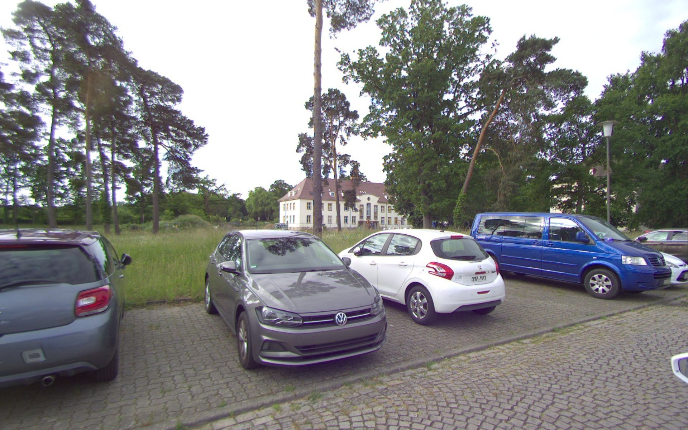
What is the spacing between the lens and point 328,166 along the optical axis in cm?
5566

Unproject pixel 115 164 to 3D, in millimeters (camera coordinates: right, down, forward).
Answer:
(-29475, -6527, 44951)

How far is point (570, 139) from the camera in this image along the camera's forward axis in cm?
4344

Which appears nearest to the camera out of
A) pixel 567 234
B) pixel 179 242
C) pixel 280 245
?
pixel 280 245

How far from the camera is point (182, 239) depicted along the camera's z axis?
11139 millimetres

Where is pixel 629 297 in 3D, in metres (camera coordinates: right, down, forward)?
(6.34, 1.73, 7.93)

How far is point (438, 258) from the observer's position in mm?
5616

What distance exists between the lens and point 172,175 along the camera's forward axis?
42711mm

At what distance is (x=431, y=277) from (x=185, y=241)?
9061 mm

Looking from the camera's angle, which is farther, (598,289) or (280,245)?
(598,289)

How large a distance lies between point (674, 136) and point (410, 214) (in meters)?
37.5

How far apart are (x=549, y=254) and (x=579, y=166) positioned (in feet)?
117

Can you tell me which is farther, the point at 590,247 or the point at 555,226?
the point at 555,226

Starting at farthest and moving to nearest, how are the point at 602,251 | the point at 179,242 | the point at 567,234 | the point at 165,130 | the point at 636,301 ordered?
the point at 165,130 > the point at 179,242 > the point at 567,234 > the point at 602,251 > the point at 636,301

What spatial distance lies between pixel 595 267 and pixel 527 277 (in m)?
2.51

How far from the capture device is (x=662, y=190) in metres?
43.3

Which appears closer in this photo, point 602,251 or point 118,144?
point 602,251

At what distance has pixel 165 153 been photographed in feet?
148

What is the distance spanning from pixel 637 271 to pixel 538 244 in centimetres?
211

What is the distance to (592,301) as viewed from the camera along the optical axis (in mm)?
7481

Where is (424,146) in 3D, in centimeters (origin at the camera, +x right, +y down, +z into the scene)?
(1031, -915, 4690)

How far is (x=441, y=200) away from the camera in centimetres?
4025

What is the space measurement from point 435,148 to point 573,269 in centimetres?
3622
